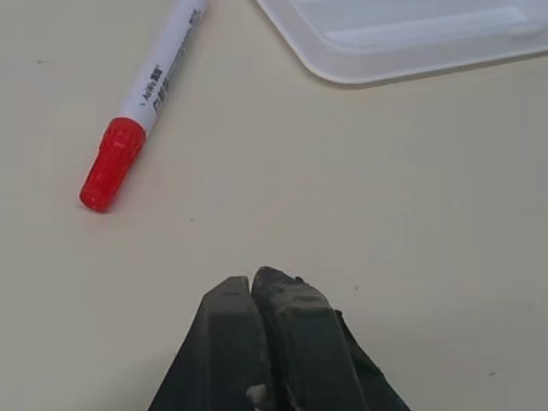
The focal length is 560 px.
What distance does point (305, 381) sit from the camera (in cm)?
6.5

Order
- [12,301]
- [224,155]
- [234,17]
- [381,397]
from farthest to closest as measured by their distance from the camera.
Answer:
[234,17]
[224,155]
[12,301]
[381,397]

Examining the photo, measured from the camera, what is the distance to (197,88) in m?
0.22

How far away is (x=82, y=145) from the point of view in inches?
7.57

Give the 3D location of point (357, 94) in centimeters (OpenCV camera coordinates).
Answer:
(3.3, -4.5, 23.7)

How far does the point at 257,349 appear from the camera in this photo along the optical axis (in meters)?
0.07

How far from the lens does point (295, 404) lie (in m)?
0.06

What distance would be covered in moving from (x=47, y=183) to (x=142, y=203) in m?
0.03

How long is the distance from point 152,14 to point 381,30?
4.14 inches

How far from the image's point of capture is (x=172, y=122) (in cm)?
20.8

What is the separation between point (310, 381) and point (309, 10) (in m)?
0.23

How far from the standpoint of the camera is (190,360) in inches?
2.74

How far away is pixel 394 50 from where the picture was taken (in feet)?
0.79

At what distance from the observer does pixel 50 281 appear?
0.508ft

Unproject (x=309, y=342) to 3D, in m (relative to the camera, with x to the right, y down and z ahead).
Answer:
(0.004, 0.017, 0.070)

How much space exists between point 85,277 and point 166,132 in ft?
0.22

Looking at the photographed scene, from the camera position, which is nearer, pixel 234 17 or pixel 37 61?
pixel 37 61

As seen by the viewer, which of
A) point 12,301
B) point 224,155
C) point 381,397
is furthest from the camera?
point 224,155

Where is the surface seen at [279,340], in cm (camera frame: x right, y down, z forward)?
(0.1, 1.7, 7.2)

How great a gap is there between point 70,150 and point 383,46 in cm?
13.3

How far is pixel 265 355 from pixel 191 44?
0.20 meters

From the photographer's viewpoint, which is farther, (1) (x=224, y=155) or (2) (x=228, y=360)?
(1) (x=224, y=155)
